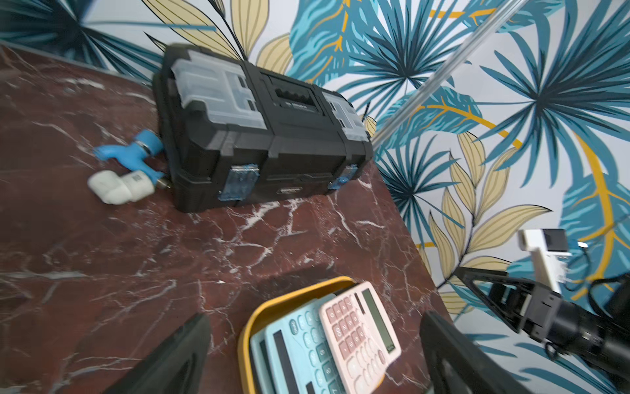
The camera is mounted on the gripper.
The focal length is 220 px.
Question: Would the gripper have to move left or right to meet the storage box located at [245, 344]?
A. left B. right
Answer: A. left

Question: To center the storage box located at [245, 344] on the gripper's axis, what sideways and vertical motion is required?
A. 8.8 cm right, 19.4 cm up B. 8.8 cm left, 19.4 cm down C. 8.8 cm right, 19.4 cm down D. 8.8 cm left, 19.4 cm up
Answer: B. 8.8 cm left, 19.4 cm down

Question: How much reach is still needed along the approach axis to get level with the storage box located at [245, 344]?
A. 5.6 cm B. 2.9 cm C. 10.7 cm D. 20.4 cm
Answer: C. 10.7 cm

